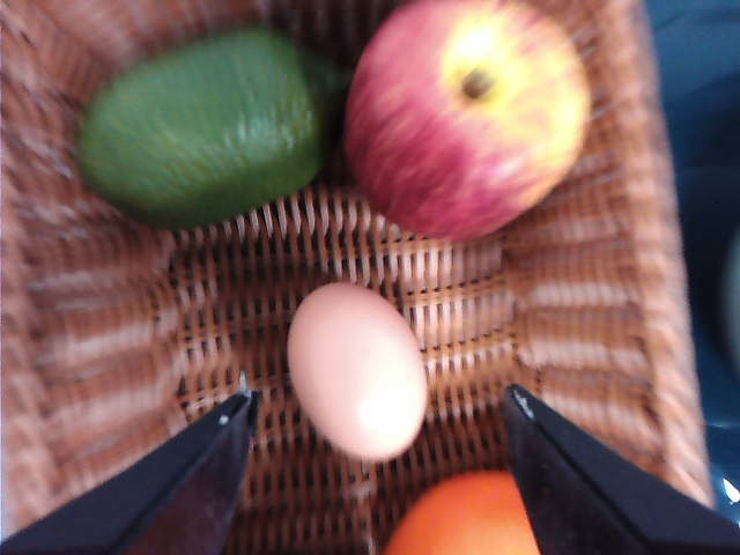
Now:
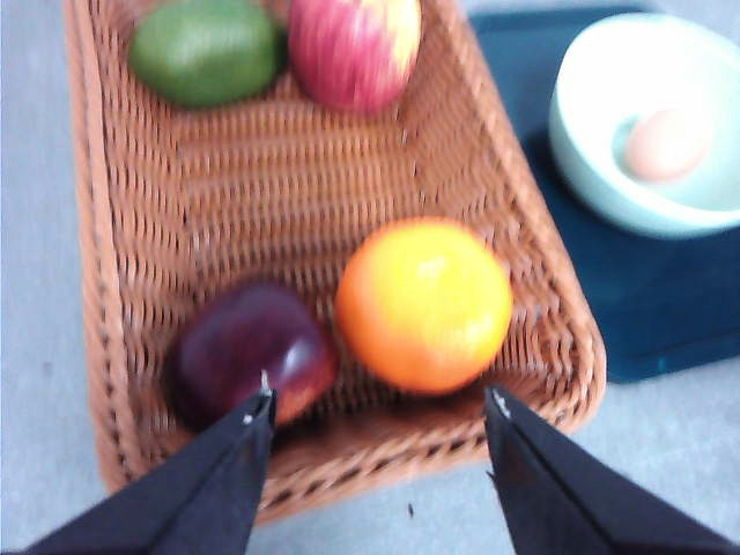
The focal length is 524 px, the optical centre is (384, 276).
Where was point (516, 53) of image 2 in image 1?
[707, 81]
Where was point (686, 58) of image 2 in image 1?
out of view
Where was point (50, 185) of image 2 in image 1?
out of view
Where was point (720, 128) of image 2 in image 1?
out of view
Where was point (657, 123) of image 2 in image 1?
out of view
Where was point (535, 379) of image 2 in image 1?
out of view
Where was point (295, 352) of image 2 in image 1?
out of view
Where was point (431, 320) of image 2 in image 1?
out of view
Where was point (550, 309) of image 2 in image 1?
out of view
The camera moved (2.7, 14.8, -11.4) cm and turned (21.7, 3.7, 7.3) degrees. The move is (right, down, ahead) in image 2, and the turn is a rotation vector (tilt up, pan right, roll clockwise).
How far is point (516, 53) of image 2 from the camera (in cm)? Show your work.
Same point in image 1: (707, 81)
Lens distortion: small
With the camera's turn undone = (707, 81) rotated by (-21.7, -3.7, -7.3) degrees = (628, 258)
Disparity in y = 258 - 53 = 205 px
Pixels from centre = 258 - 276 = -18 px
Depth = (focal length * move down - pixels from centre * move ahead) / disparity = (524 * 14.8 - (-18) * (-11.4)) / 205 = (7755.2 - 205.2) / 205 = 7550 / 205 = 36.8 cm
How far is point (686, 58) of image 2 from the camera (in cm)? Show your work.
Same point in image 1: out of view, so can't triangulate
Estimated depth ≈ 32.8 cm
